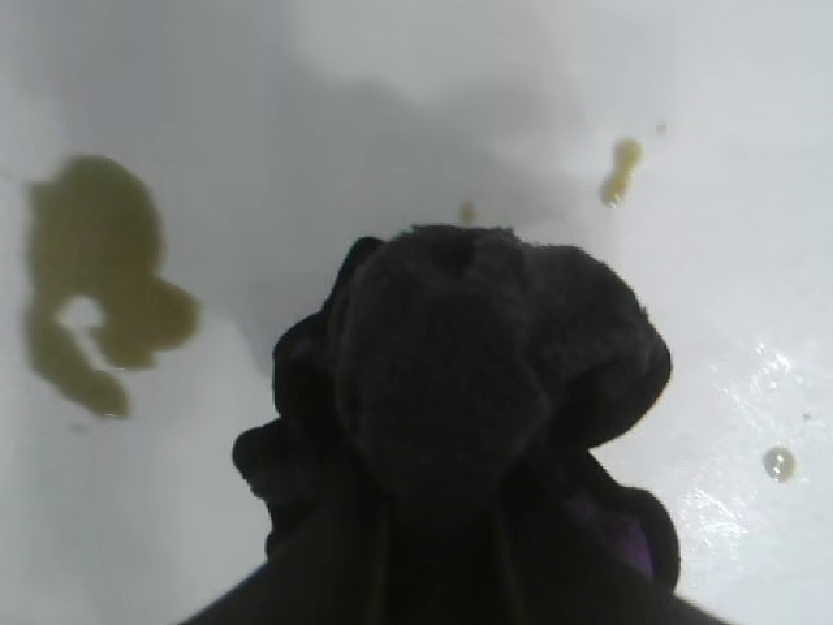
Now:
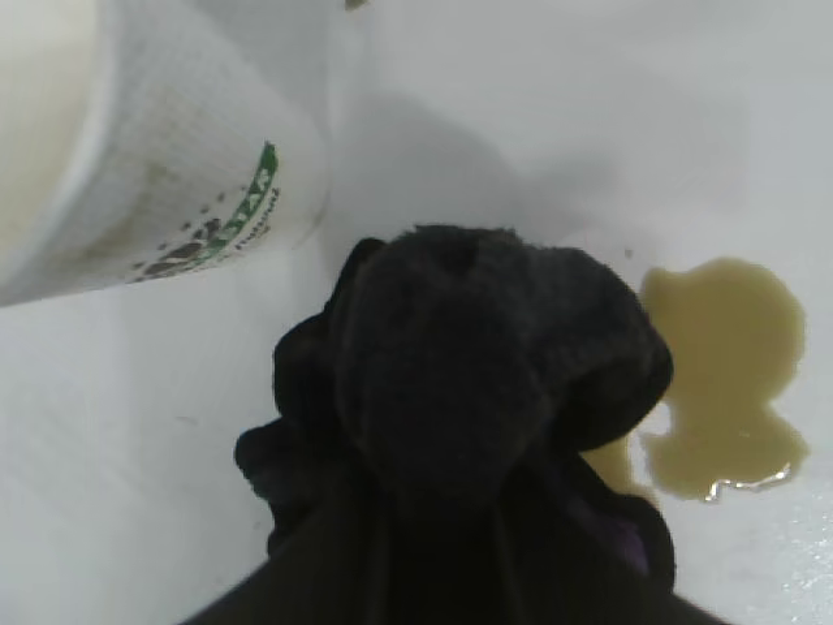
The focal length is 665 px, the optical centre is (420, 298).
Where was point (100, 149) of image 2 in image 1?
out of view
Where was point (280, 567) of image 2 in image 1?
on the gripper
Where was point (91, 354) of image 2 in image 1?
out of view
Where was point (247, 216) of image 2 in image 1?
out of view
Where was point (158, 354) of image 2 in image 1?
out of view
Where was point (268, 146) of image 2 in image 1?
out of view
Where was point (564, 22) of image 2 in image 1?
out of view
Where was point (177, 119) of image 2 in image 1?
out of view
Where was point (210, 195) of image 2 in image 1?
out of view
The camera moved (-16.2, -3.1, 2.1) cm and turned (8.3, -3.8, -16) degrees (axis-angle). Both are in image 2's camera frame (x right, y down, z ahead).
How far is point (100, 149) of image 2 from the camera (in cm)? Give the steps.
In image 1: out of view, so can't triangulate
Depth: about 9.7 cm
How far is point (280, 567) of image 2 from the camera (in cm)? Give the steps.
In image 1: it moves with the camera, so can't triangulate
Depth: about 7.4 cm
